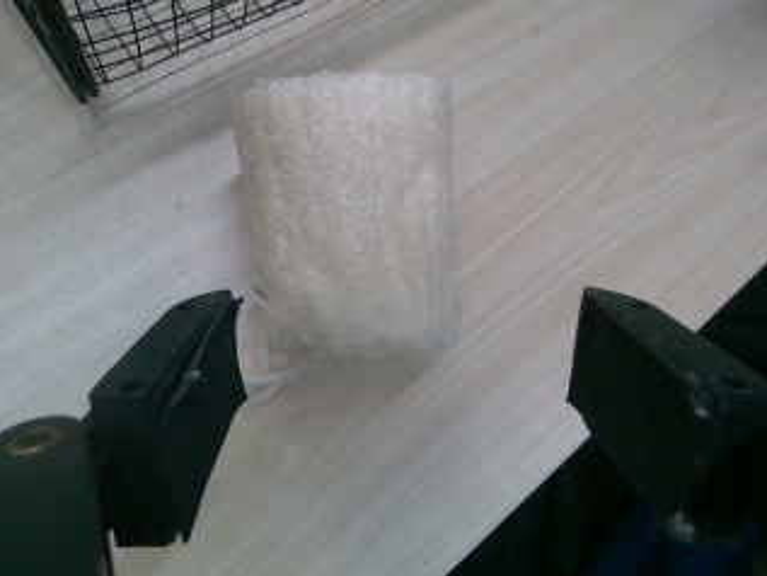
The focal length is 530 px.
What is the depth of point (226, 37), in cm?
19.5
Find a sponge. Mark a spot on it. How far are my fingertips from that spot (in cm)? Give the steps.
Where the fingertips would meet: pixel (403, 320), depth ≈ 11.2 cm
Sponge: pixel (342, 136), depth ≈ 13.2 cm
Ahead = object depth − fingertip depth = 13.2 − 11.2 = 2.0 cm
Right of the fingertips ≈ -1.3 cm
Down from the fingertips ≈ -4.5 cm
Total distance = √(ahead² + right² + down²) = √(2.0² + (-1.3)² + (-4.5)²) = 5.1 cm
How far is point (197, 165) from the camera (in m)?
0.184
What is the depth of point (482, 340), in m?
0.200
